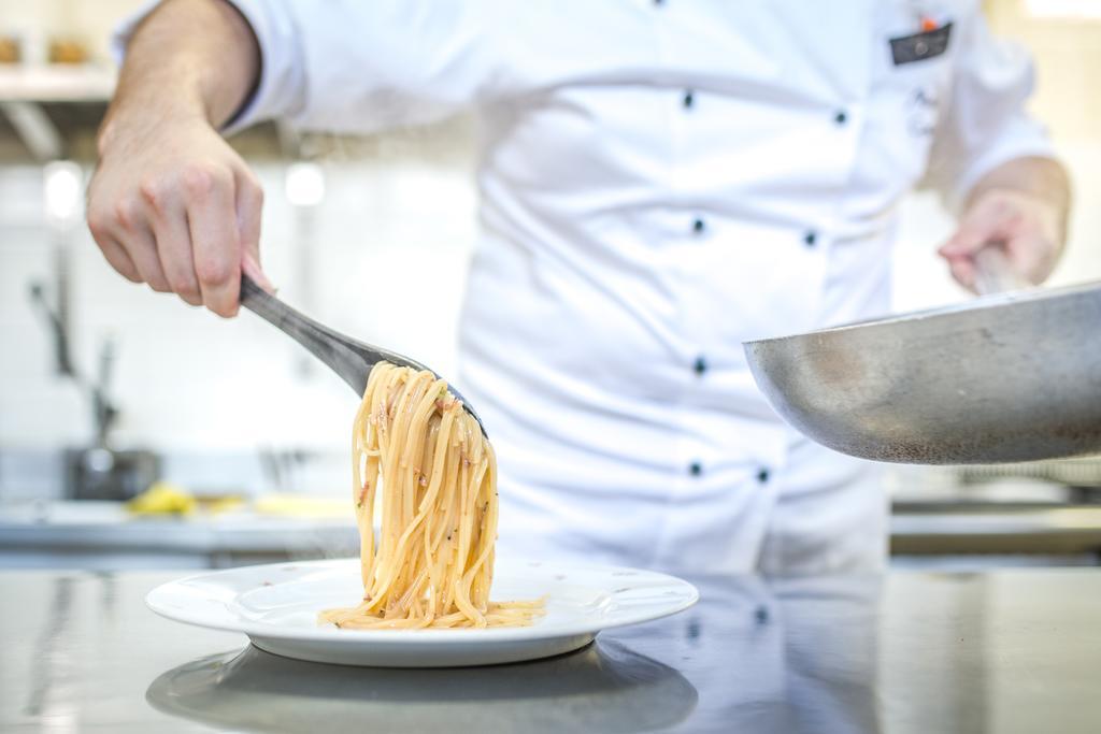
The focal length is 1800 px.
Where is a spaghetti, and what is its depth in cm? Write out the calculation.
Location: (424, 509)
Opposite edges: (404, 369), (442, 627)
Apparent size = sqrt((442 - 404)**2 + (627 - 369)**2) = 261 px
True size ~ 14.8 cm
Depth = focal length * true size / apparent size = 1800 * 14.8 / 261 = 102.1 cm
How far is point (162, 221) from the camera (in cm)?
101.8
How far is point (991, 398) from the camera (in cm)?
81.0
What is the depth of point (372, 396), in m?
1.014
